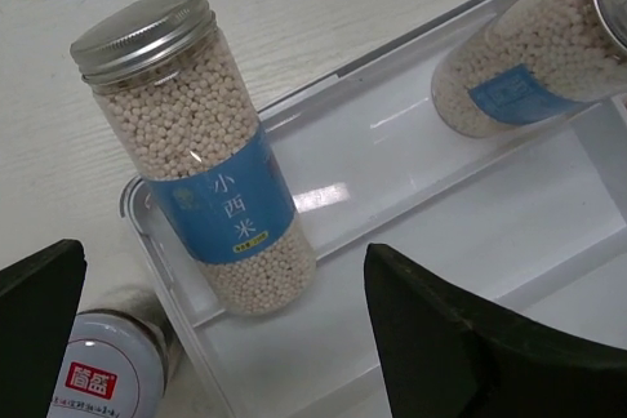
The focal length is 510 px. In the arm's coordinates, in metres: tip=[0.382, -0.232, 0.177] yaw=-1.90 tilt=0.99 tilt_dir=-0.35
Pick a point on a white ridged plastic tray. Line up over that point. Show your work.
White ridged plastic tray: at (456, 218)
Spot straight below the gripper: (222, 251)
Offset right in the picture: about 0.142 m
Offset up in the picture: about 0.020 m
Picture right, in the arm's axes = (cos(yaw), sin(yaw)) = (cos(-1.90), sin(-1.90)) = (-0.323, -0.946)
Picture up, in the arm's axes = (-sin(yaw), cos(yaw)) = (0.946, -0.323)
Move = offset right * picture right + offset up * picture up = 0.142 * (-0.323, -0.946) + 0.020 * (0.946, -0.323) = (-0.027, -0.141) m
Target = tip + move = (0.382, -0.232) + (-0.027, -0.141) = (0.355, -0.373) m
Length of the move = sqrt((-0.027)^2 + (-0.141)^2) = 0.144 m
Already lined up (within 0.02 m)? 0.144 >= 0.02, so no
